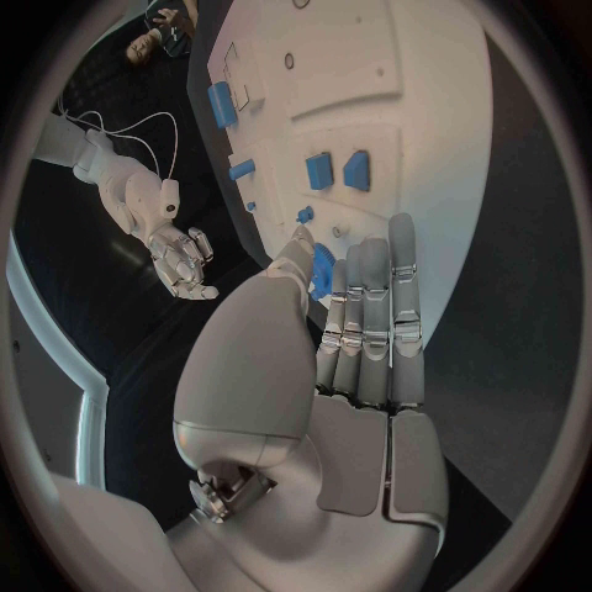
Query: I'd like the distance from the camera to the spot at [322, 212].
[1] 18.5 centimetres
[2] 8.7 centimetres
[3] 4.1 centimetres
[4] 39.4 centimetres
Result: 1
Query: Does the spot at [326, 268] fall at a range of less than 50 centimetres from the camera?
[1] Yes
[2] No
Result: 1
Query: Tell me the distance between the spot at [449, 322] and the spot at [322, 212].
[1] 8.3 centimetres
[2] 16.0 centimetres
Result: 2
